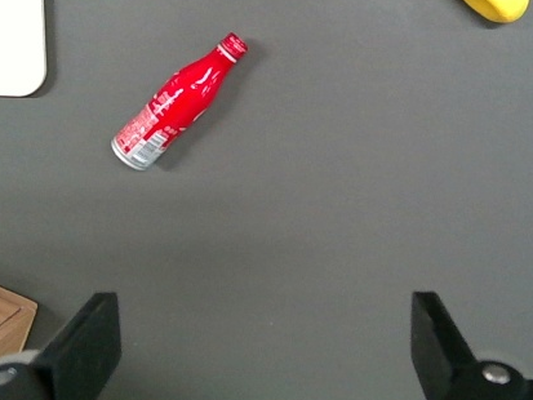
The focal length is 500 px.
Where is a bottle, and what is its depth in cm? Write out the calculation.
Pixel: (183, 98)
Endpoints: (121, 160), (242, 40)
Span in the image = sqrt((242 - 121)^2 + (160 - 40)^2) = 170 px
Real span ≈ 19.0 cm
Depth = focal length * real span / span in the image = 500 * 19.0 / 170 = 55.9 cm
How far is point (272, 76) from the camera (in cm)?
58.3
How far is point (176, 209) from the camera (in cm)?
60.8
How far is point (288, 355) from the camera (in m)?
0.626
